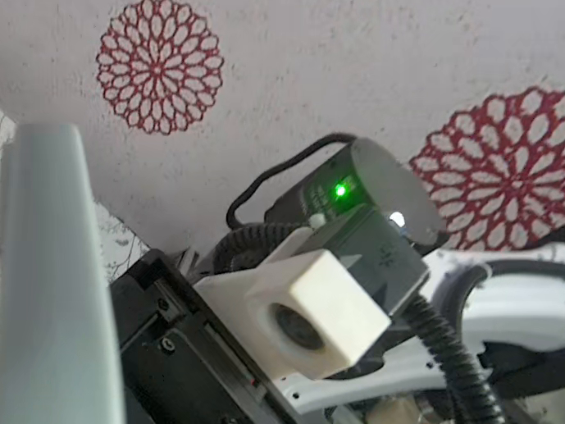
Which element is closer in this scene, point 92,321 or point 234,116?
point 92,321

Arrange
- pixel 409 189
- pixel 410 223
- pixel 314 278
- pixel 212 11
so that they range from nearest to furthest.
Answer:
1. pixel 314 278
2. pixel 410 223
3. pixel 409 189
4. pixel 212 11

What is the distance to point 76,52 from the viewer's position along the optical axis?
0.743 meters

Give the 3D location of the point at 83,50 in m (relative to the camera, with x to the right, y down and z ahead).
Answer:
(-0.262, -0.213, 0.740)

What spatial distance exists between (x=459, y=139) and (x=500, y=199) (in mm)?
86

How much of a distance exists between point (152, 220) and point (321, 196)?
606mm

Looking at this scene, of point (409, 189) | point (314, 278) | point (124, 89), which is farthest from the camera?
point (124, 89)

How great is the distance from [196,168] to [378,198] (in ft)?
1.797

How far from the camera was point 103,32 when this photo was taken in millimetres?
728

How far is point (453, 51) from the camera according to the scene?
71.6cm

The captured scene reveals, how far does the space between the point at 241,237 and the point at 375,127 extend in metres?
0.462

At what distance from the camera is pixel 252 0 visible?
0.700 m

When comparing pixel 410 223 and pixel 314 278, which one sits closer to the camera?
pixel 314 278

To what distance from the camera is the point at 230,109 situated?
0.766m

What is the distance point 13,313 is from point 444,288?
38.6 cm

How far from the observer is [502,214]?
0.801 m

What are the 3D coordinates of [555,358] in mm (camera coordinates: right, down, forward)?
(185, 106, 528)

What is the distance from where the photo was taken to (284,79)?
29.26 inches

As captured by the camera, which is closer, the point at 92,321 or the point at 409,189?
the point at 92,321

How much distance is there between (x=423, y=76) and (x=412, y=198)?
0.440 meters

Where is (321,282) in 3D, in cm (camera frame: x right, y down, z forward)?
(1.0, 2.1, 19.4)

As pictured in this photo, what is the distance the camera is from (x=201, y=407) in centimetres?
24.6

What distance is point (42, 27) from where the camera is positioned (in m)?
0.728
